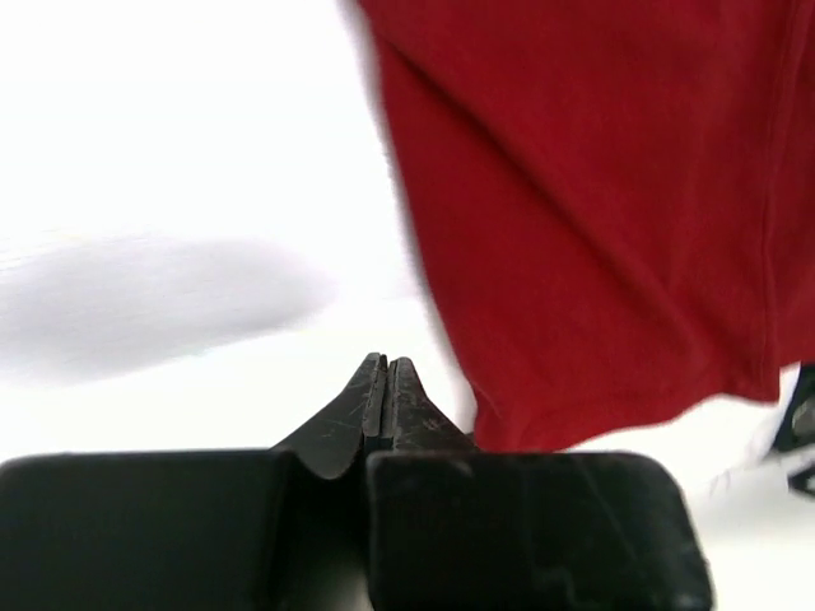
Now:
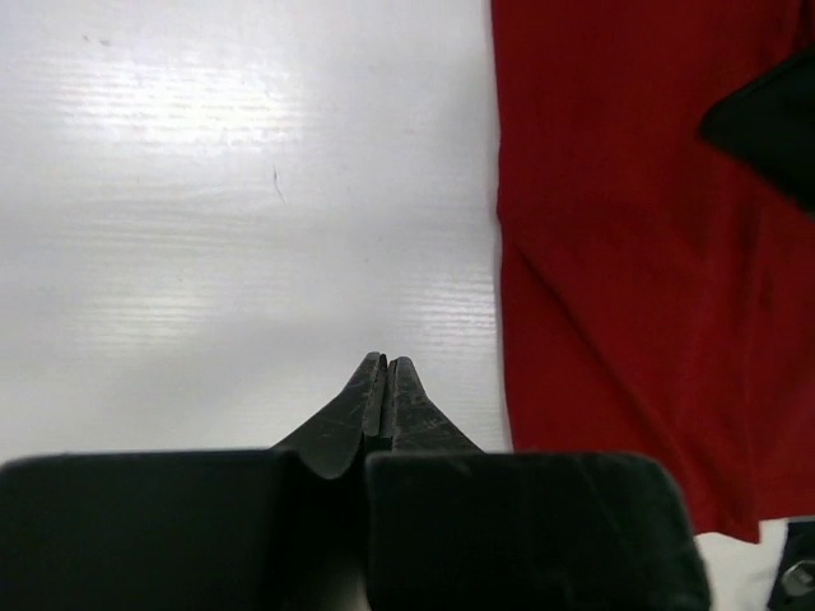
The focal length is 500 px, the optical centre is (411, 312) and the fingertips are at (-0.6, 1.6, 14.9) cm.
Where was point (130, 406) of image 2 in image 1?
out of view
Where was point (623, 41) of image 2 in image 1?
out of view
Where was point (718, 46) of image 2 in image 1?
out of view
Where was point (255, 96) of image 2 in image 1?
out of view
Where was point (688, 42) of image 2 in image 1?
out of view
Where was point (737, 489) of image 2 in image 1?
[753, 345]
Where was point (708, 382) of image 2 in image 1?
[718, 215]
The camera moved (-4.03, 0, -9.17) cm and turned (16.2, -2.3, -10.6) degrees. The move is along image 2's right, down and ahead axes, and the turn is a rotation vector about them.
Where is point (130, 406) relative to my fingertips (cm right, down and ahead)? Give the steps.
Match in image 1: out of view, so can't triangulate
Estimated depth: about 23.4 cm
Right of the camera: about -13.3 cm
Down from the camera: about 4.5 cm
Offset = (right, down, depth) - fingertips = (-13.3, 4.5, 23.4) - (-0.6, 1.6, 14.9) = (-12.7, 2.9, 8.5) cm
Between the fingers? no
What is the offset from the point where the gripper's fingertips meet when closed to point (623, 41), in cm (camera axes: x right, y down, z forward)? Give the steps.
Match in image 1: out of view, so can't triangulate
Estimated depth: about 21.8 cm
Right of the camera: about 9.4 cm
Down from the camera: about -12.0 cm
Offset = (right, down, depth) - fingertips = (9.4, -12.0, 21.8) - (-0.6, 1.6, 14.9) = (10.0, -13.6, 6.9) cm
Between the fingers? no
